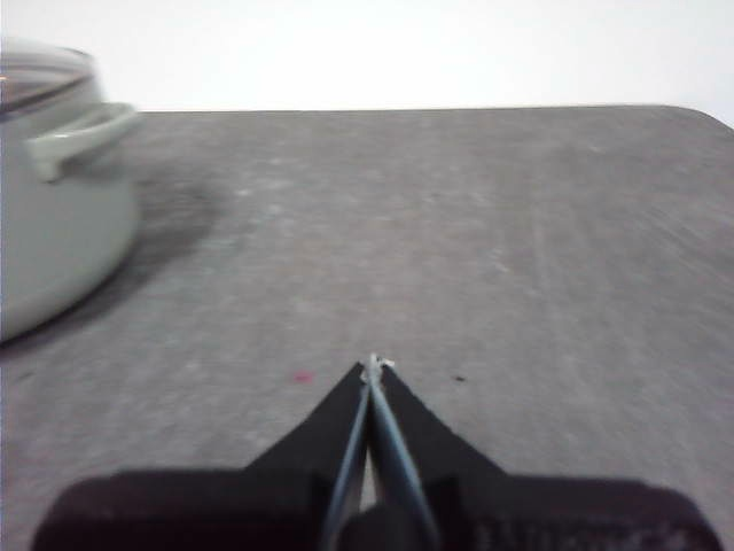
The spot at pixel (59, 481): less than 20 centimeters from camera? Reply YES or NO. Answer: NO.
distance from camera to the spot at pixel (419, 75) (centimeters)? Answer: Looks like 69.8 centimeters.
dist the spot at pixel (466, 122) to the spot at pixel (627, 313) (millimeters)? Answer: About 414 millimeters, straight-line.
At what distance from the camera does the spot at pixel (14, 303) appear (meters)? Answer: It's roughly 0.296 meters from the lens.
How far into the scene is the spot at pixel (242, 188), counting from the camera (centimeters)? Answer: The spot at pixel (242, 188) sits about 51.4 centimeters away.
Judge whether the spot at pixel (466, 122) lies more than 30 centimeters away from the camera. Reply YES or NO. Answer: YES.
